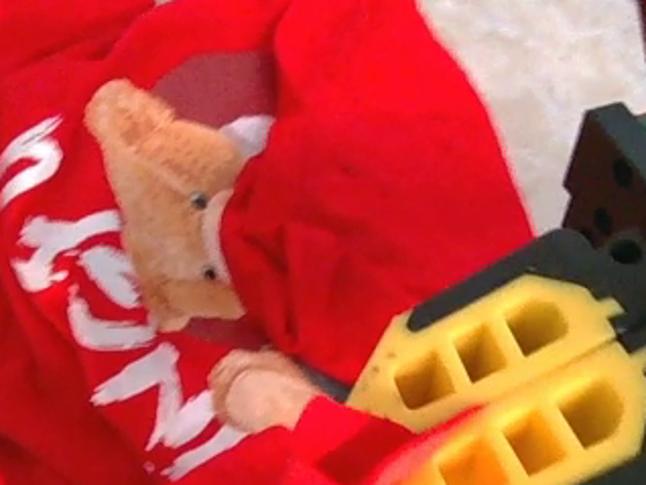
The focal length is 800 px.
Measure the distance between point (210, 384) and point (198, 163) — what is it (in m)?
0.13

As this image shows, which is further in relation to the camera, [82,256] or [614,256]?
[82,256]

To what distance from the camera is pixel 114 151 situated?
375 mm

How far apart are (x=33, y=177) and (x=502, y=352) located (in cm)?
24.9

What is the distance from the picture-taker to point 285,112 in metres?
0.44

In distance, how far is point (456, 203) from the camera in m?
0.46

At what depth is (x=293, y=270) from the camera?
362mm

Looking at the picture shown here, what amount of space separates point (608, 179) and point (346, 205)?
25.5 centimetres

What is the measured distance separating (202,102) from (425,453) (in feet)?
1.04

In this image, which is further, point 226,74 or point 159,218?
point 226,74

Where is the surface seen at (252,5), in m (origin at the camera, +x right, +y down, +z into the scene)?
(-0.041, -0.137, 0.471)

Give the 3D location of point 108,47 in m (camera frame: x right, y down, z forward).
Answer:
(-0.108, -0.098, 0.408)

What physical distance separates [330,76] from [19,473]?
28.3 centimetres

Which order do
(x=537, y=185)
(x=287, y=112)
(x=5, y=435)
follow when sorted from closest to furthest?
1. (x=5, y=435)
2. (x=287, y=112)
3. (x=537, y=185)

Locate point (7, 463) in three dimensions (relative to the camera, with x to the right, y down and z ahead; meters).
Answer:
(-0.119, 0.084, 0.294)

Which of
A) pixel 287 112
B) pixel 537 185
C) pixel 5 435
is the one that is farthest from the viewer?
pixel 537 185

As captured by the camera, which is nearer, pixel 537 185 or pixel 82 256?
pixel 82 256

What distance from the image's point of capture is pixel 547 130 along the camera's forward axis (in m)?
0.57

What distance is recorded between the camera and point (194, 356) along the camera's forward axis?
0.33 metres

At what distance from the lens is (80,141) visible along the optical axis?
0.36 metres

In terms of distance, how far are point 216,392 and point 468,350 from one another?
18.8cm

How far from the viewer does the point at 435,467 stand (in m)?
0.14

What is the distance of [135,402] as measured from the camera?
299 mm
